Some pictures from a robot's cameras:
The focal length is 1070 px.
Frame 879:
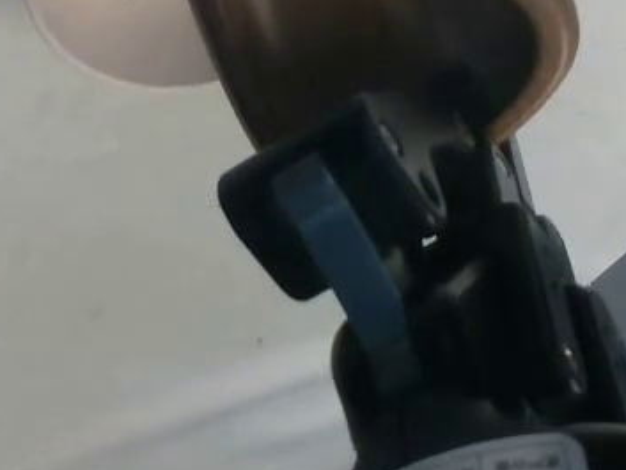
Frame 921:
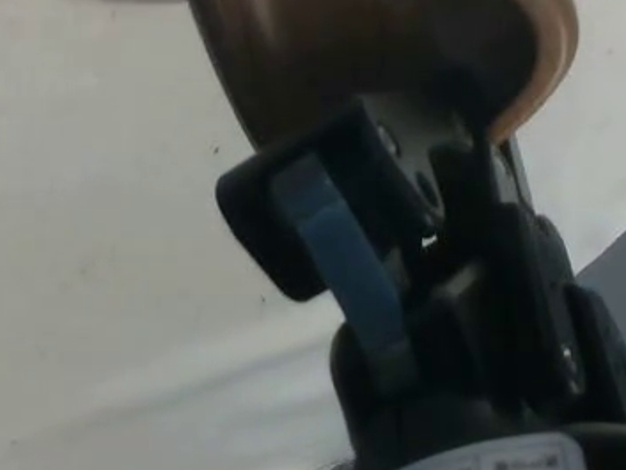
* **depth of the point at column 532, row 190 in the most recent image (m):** 0.65
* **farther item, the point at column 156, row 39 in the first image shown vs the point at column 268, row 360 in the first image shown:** point at column 268, row 360 in the first image shown
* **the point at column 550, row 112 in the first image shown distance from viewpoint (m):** 0.59
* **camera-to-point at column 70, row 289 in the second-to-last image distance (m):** 0.52
